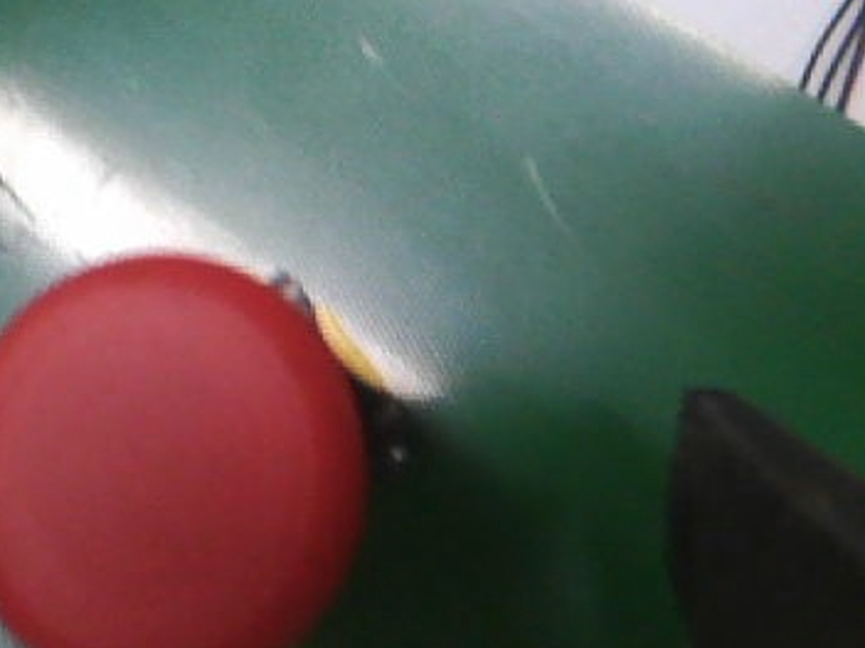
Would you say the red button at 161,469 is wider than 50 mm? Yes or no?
No
